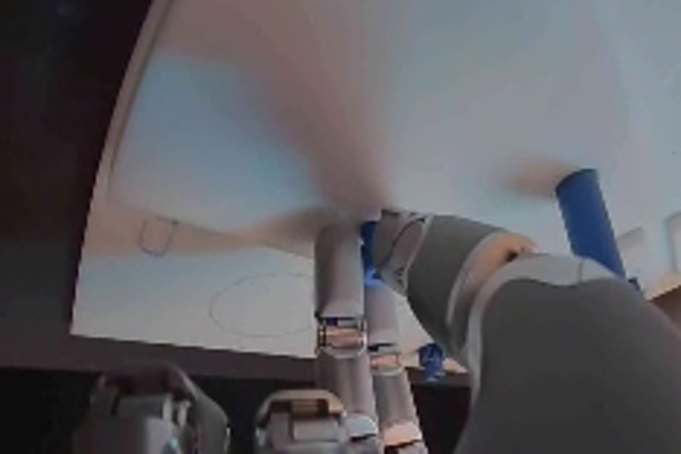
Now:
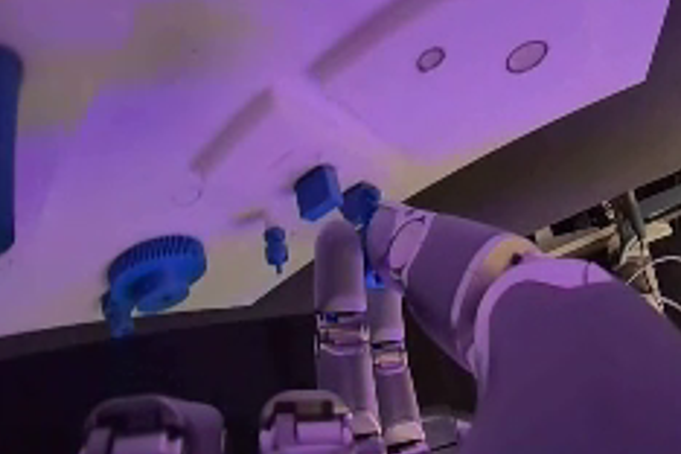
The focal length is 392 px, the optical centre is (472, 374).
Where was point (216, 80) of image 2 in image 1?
[625, 216]
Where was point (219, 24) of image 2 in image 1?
[652, 186]
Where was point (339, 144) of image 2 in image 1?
[652, 264]
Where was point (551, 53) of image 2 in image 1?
out of view
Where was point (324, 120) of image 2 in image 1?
[656, 249]
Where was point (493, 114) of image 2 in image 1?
out of view
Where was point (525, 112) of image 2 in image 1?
out of view
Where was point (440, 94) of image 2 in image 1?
out of view
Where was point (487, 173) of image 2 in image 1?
out of view
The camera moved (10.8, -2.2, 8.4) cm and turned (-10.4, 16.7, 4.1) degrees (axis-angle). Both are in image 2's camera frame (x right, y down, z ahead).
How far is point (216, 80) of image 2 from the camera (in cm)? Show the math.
Same point in image 1: (625, 216)
Lens distortion: too large to triangulate
Estimated depth ≈ 10.6 cm
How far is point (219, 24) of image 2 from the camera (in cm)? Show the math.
Same point in image 1: (652, 186)
Lens distortion: too large to triangulate
Estimated depth ≈ 8.7 cm
